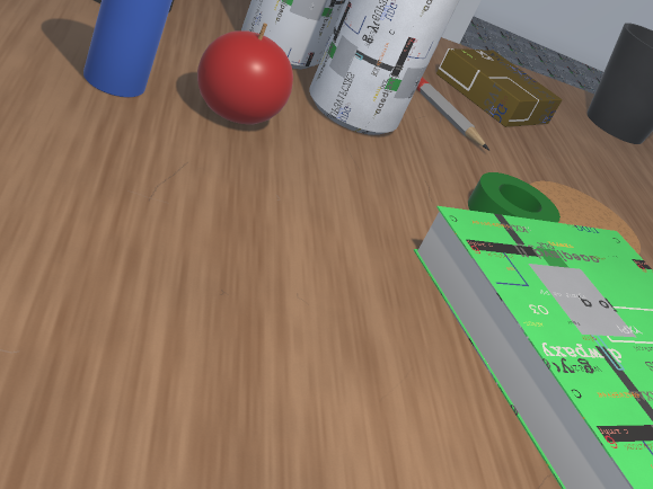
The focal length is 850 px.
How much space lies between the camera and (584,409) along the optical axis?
375 millimetres

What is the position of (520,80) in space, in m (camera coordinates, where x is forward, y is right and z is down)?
(0.755, 0.174, -0.147)

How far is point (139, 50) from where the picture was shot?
0.494 m

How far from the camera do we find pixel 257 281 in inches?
16.36

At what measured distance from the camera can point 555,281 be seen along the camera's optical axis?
46.1 cm

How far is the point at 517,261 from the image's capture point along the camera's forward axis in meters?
0.462

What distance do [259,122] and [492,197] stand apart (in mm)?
158

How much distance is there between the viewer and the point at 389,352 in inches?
16.15

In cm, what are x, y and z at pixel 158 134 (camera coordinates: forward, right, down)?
(49.2, -9.7, -6.4)

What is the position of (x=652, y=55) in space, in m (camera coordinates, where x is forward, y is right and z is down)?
(0.765, 0.298, -0.173)

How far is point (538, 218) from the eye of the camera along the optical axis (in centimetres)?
55.2

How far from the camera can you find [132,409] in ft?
1.059

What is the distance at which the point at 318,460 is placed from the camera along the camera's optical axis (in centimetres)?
33.7

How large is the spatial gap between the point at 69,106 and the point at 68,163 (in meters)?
0.060
